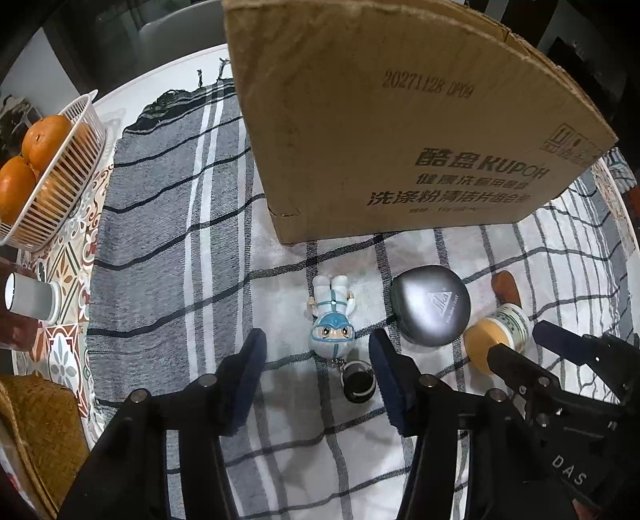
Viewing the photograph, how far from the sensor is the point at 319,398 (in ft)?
0.47

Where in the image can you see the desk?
(159, 86)

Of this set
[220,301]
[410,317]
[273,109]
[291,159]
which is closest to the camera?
[273,109]

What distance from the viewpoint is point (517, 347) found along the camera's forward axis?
11.6 centimetres

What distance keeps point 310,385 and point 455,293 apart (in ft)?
0.36

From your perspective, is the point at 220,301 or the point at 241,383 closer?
the point at 241,383

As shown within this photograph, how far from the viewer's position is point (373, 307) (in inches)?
6.32

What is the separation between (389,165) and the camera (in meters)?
0.09

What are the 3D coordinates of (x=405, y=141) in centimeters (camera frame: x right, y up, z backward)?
(3.3, 4.9, -7.9)

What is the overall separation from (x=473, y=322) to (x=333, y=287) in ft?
0.37

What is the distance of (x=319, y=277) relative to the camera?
153 mm

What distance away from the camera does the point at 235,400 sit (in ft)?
0.23

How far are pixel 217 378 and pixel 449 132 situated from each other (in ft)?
0.41

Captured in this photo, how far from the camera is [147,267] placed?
165mm

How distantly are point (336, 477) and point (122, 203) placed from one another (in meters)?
0.30

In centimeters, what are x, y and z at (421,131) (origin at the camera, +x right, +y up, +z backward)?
(3.8, 5.1, -7.4)

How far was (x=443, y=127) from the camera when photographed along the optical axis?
71mm

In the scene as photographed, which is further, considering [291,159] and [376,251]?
[376,251]
